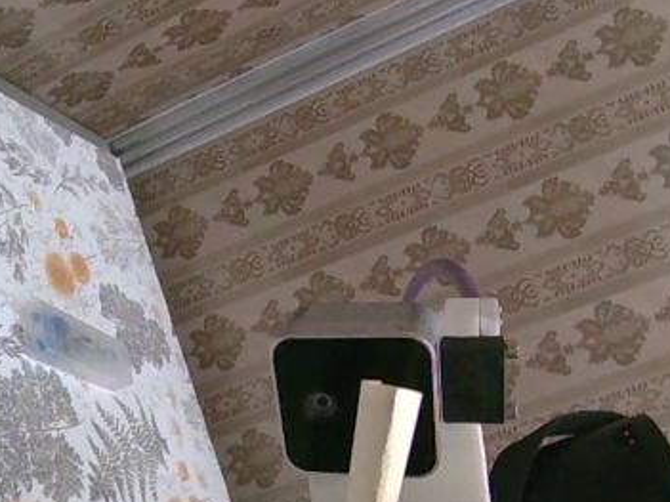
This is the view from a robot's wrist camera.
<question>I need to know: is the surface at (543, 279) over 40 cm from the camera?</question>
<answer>yes</answer>
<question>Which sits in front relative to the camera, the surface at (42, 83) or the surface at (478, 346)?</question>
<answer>the surface at (478, 346)</answer>
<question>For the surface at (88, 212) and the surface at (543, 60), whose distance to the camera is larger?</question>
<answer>the surface at (543, 60)</answer>
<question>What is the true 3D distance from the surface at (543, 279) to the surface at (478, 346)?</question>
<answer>65.4 cm</answer>
